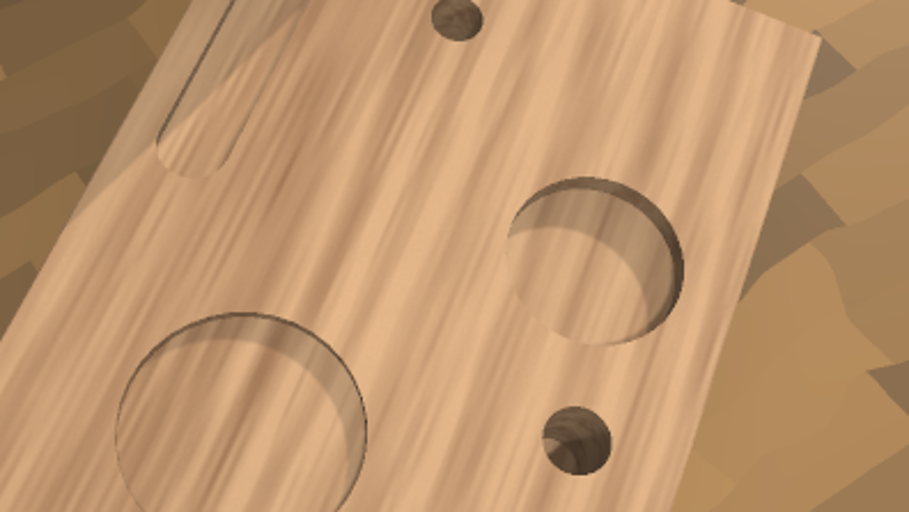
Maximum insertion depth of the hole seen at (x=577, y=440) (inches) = 1 inch
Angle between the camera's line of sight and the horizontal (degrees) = 66 deg
